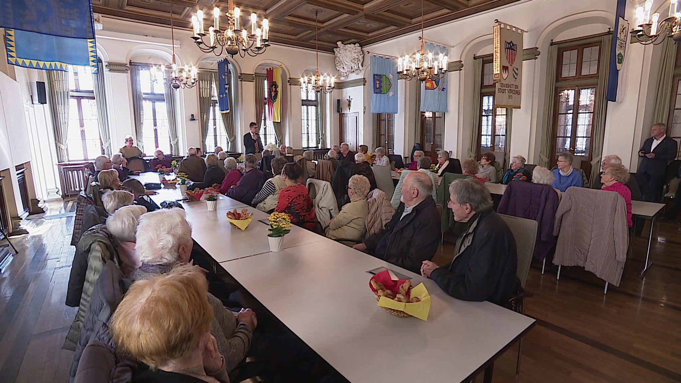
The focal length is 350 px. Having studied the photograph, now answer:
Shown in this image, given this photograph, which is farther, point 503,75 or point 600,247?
point 503,75

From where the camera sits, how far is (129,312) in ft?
3.08

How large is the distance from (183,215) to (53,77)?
29.1ft

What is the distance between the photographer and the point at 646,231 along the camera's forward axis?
5391 mm

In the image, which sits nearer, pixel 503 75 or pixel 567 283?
pixel 567 283

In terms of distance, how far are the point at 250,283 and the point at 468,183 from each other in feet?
4.53

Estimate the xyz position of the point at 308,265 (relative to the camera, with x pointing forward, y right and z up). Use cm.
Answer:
(222, -20, -47)

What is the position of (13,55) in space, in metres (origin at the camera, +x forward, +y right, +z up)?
(3.19, -2.95, 1.23)

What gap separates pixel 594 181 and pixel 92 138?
11088mm

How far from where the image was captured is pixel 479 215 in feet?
6.59

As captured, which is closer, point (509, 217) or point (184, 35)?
point (509, 217)

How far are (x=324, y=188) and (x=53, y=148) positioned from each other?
8.21 m

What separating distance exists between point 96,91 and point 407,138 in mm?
8260

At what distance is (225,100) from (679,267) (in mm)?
9171

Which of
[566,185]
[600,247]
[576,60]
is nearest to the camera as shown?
[600,247]

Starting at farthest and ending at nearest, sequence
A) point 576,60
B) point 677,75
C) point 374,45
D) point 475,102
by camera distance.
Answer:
point 374,45 → point 475,102 → point 576,60 → point 677,75

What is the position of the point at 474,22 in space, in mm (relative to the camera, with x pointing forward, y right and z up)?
(8453, 3200, 4061)

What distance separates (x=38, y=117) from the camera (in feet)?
26.6

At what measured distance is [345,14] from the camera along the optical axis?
8734mm

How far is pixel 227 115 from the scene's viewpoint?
10.7 metres

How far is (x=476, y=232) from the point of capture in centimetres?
194

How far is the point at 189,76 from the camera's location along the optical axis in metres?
9.32

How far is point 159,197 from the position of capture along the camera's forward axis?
4637 mm
